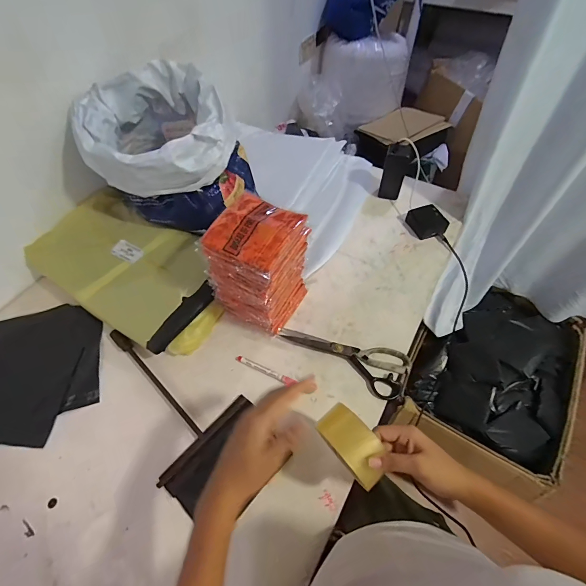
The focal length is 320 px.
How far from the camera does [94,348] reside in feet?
2.103

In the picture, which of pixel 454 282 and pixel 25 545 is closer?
pixel 25 545

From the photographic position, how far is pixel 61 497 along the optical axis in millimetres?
500

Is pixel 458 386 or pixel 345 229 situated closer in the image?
pixel 345 229

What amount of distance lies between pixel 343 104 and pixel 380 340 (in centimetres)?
117.8

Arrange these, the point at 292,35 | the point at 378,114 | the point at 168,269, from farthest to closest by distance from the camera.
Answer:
the point at 378,114 > the point at 292,35 > the point at 168,269

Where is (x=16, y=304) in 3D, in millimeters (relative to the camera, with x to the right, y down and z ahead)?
(-610, 26, 701)

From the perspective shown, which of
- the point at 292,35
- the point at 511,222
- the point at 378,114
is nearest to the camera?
the point at 511,222

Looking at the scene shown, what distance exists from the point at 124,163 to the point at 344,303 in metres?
0.490

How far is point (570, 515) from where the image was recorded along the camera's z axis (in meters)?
1.193

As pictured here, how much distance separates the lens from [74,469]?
20.57 inches

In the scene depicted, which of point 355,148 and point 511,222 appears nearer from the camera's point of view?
point 511,222

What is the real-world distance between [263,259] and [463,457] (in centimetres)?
84.4

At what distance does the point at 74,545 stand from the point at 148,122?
2.814 ft

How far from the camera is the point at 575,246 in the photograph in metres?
0.878

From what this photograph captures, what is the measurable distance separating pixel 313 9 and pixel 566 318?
58.26 inches

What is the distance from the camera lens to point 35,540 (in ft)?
1.534

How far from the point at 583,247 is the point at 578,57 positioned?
0.493 metres

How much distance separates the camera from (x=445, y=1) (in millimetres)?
1635

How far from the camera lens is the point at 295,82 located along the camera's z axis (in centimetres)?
132.0

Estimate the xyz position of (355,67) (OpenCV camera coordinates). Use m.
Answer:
(0.245, -0.879, 1.237)

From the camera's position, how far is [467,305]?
110.9 cm

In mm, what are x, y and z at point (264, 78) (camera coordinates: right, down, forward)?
(-105, -794, 1174)
